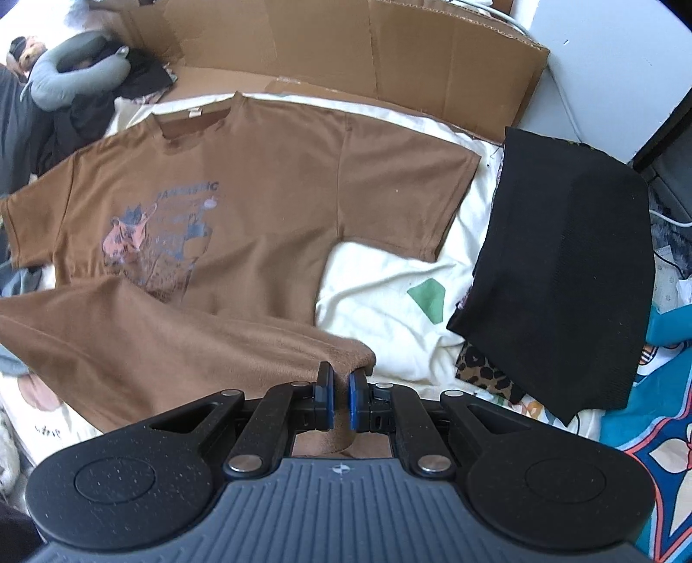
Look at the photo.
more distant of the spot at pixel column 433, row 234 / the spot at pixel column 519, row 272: The spot at pixel column 433, row 234
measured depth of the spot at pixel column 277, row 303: 0.370 m
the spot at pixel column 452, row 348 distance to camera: 0.362 m
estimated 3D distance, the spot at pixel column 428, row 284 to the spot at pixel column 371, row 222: 0.108 m
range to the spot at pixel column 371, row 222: 0.410 m
